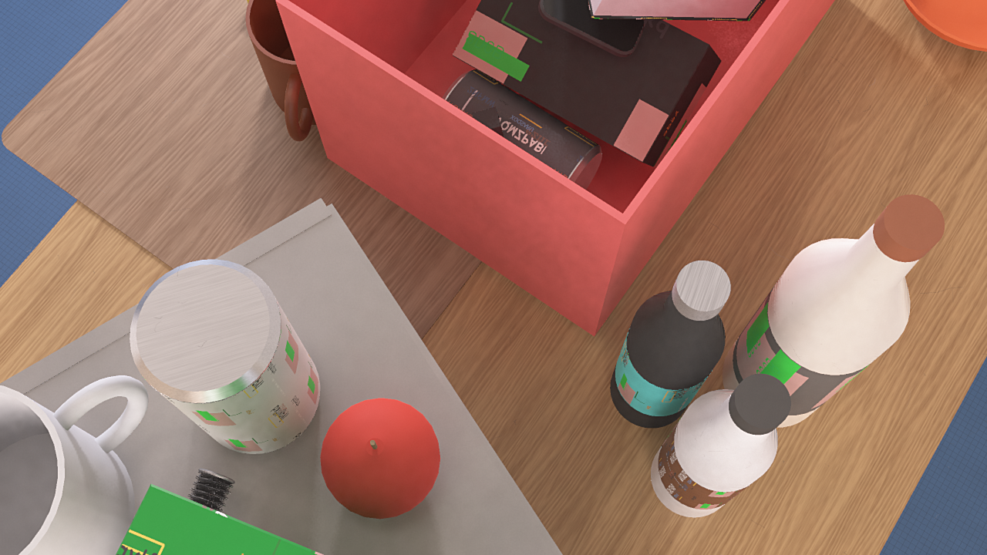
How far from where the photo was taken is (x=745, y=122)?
884mm

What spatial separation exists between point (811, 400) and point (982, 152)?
0.995ft

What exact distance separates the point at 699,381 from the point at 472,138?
0.21 metres

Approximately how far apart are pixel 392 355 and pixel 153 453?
0.446 ft

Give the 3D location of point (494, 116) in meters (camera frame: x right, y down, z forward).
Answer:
(0.001, -0.118, 0.806)

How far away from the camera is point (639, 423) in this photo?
809 mm

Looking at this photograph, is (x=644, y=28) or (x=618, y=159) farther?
(x=618, y=159)

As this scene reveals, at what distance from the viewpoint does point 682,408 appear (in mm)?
777

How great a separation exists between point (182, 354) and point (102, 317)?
0.41 m

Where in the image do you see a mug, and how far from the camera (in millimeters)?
[83,473], 504 millimeters

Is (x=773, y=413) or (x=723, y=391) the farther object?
(x=723, y=391)

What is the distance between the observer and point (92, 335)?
605 mm

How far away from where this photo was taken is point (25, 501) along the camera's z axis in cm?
57.0

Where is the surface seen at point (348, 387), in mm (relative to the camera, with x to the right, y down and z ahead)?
(-79, 59, 594)

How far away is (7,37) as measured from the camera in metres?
1.78

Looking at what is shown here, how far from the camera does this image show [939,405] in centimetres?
82.1

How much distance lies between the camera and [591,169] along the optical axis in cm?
84.0

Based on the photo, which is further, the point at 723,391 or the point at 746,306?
the point at 746,306
